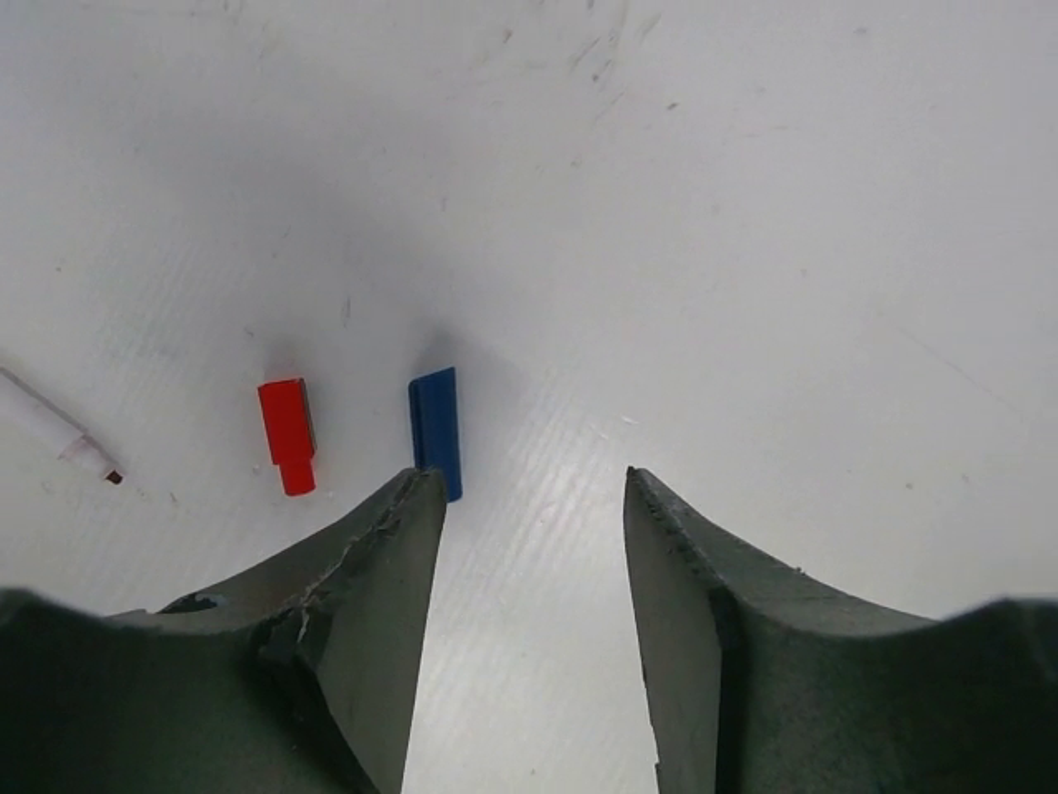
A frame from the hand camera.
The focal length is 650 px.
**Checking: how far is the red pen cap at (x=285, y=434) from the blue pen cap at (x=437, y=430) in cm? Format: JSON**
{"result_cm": 4.3}

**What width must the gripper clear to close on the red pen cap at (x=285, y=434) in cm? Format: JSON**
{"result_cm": 1.2}

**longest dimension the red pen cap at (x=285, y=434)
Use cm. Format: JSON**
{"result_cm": 3.4}

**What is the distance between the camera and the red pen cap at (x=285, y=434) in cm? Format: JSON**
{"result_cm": 18.4}

